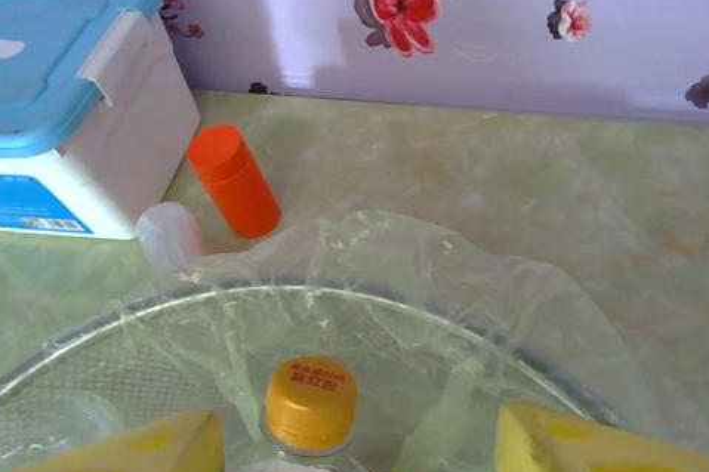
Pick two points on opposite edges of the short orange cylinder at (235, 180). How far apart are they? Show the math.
Real size ≈ 5.0 cm
Edge pixels: (209, 195), (259, 168)
Apparent size = sqrt((259 - 209)^2 + (195 - 168)^2) = 57 px
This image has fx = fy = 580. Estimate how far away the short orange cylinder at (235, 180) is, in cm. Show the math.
Depth = focal length * real size / apparent size = 580 * 5.0 / 57 = 50.9 cm
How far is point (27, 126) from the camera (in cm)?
45.0
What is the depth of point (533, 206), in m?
0.52
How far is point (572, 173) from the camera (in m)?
0.53
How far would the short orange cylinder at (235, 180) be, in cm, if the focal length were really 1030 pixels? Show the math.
Depth = focal length * real size / apparent size = 1030 * 5.0 / 57 = 90.4 cm
